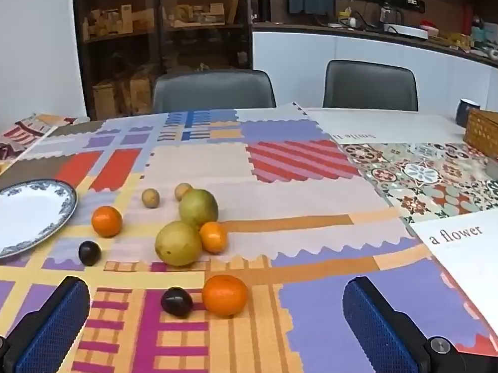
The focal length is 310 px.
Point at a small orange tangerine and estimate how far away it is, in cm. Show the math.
Position in the image: (107, 220)
Opposite edges: (106, 205), (106, 237)
Size in the image = 237 - 205 = 32 px
Actual size ≈ 4.0 cm
Distance = focal length × actual size / size in the image = 310 × 4.0 / 32 = 38.8 cm
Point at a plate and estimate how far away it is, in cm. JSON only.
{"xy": [20, 216], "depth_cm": 41.6}
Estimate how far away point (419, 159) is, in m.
0.551
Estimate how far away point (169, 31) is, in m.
1.324
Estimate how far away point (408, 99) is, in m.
0.947
